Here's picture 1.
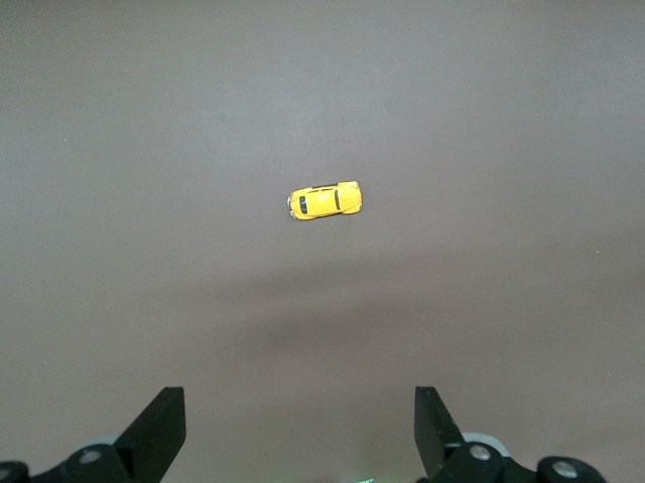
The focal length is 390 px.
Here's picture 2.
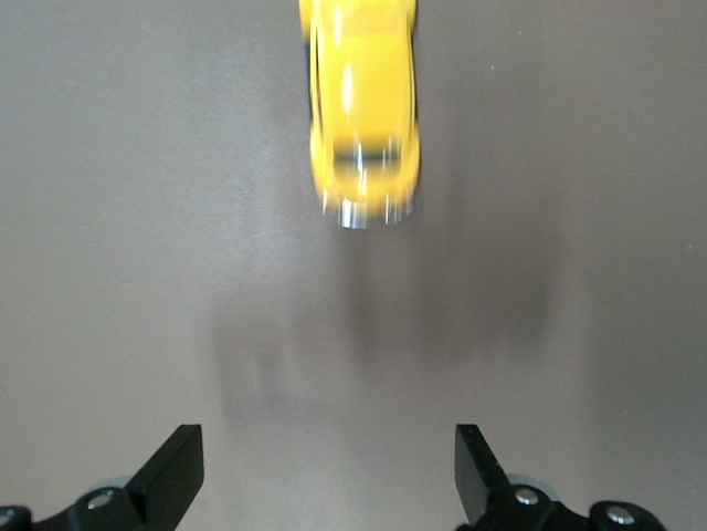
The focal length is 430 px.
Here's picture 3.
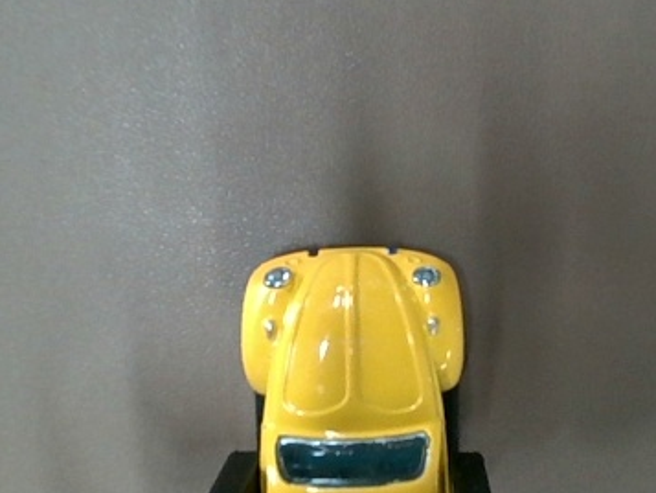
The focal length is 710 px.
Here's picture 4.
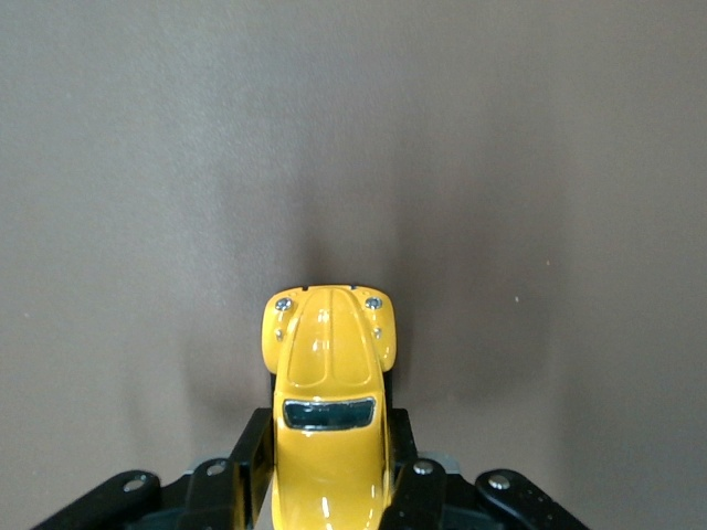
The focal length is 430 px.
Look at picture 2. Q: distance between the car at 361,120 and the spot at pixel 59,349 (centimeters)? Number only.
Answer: 17.7
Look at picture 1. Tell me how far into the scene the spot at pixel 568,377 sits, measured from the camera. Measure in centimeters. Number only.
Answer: 66.5
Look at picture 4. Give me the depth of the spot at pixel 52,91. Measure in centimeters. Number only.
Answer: 14.6
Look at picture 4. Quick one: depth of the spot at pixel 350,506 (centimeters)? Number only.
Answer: 13.3
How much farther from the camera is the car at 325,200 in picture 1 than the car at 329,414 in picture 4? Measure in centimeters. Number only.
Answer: 43.4
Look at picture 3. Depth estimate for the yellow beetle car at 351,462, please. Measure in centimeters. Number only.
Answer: 13.2
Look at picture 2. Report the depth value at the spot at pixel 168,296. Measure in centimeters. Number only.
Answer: 20.1
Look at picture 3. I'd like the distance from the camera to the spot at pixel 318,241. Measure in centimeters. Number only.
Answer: 16.3
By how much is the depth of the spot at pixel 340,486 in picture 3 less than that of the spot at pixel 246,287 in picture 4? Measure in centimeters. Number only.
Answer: 2.7
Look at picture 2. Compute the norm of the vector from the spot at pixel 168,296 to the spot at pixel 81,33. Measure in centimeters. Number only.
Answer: 11.9
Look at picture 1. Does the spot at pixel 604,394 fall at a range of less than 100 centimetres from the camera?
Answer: Yes
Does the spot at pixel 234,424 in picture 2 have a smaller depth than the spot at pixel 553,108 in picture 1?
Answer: Yes
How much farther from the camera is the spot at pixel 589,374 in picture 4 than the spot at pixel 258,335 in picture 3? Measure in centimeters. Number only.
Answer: 3.0
